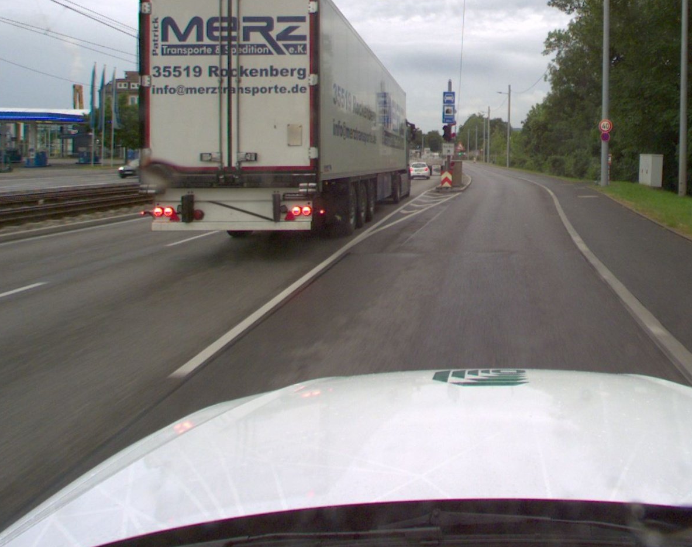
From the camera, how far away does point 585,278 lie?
6.84m

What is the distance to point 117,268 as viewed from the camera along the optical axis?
30.0ft

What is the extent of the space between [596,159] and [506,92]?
3884 centimetres

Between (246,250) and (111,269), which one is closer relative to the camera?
(111,269)

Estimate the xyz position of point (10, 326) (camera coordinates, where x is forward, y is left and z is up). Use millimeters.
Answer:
(6340, 3007, -392)

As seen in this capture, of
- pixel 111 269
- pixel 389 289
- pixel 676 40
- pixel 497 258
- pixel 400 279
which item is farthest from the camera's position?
pixel 676 40

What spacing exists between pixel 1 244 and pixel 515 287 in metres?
9.94

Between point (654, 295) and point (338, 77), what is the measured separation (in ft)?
20.3

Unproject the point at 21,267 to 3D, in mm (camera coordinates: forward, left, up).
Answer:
(9796, 4603, 221)

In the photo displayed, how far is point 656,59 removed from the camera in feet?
82.8

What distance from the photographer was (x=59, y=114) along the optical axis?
221 ft

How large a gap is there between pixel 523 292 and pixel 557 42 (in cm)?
4951

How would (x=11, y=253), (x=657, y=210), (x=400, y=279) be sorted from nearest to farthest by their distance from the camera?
(x=400, y=279), (x=11, y=253), (x=657, y=210)

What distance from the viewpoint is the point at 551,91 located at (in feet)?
169

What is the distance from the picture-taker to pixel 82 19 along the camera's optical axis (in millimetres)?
7830

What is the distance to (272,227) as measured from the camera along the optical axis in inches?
317

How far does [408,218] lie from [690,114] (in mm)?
15262

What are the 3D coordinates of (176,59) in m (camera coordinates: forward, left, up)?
(7.78, 2.18, 2.80)

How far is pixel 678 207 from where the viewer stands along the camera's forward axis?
1394 centimetres

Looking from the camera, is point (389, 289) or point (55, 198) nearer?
point (389, 289)

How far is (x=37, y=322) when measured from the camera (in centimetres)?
641

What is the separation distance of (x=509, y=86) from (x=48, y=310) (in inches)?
2817

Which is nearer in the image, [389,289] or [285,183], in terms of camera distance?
[389,289]
